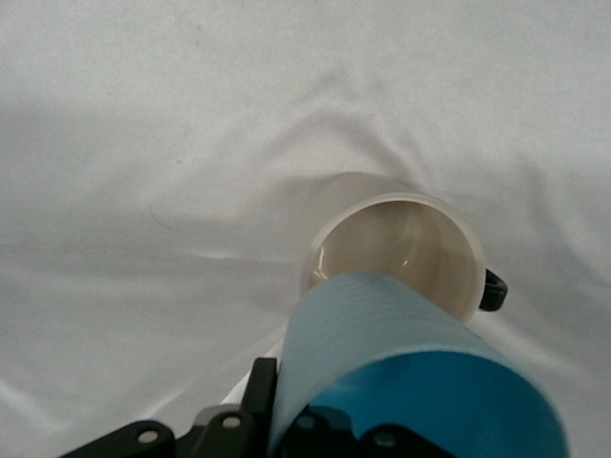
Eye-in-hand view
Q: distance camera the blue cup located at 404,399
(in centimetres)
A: 19.7
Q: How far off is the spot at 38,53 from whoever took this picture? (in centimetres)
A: 26.9
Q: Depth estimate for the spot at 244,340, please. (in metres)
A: 0.330
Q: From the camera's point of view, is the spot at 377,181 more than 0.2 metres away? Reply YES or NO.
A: YES
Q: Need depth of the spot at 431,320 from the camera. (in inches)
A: 6.2
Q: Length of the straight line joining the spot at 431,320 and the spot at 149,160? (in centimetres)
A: 20.4
